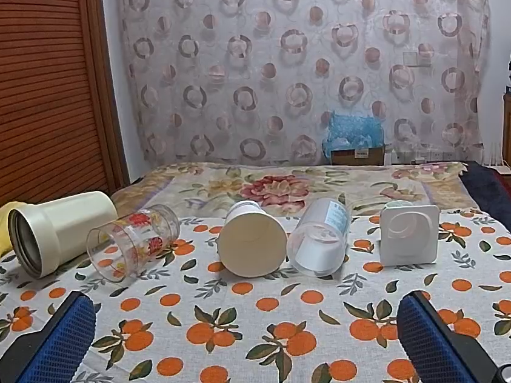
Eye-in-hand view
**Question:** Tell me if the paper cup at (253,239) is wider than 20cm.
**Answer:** No.

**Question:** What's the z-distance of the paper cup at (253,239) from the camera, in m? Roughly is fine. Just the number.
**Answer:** 0.37

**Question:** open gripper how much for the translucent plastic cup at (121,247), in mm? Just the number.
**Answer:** 58

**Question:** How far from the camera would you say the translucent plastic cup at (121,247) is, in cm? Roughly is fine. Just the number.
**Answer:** 37

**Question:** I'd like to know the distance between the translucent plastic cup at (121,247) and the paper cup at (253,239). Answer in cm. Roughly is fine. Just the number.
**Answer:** 14

